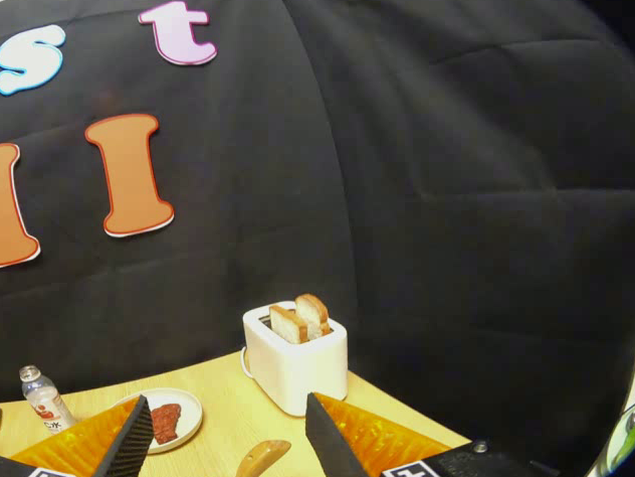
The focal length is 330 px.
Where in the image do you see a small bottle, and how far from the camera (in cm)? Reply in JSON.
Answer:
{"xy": [41, 396], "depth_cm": 29.7}

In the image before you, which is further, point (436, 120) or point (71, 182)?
point (436, 120)

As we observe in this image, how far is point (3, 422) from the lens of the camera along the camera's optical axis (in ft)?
1.048

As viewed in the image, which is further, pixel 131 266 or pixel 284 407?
pixel 131 266

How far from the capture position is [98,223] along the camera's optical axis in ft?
1.817

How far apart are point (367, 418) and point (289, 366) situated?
1.113 ft

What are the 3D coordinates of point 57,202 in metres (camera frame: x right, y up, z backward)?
(-0.518, 0.096, -0.495)

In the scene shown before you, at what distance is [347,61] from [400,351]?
0.896 m

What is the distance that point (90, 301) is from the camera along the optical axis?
1.801 feet

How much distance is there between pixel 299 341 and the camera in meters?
0.446

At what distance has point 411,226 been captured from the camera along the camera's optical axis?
2.513 ft

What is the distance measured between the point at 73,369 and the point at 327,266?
72.9 centimetres

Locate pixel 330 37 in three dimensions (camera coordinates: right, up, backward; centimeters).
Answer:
(9.1, 65.5, -77.1)

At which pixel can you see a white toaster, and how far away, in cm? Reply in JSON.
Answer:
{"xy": [294, 359], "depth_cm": 42.0}

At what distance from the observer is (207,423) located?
1.429ft

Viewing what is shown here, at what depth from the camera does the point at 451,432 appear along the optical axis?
0.359 m

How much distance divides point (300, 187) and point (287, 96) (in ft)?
0.953

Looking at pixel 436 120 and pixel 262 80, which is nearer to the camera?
pixel 436 120

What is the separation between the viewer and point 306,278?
2.833 feet
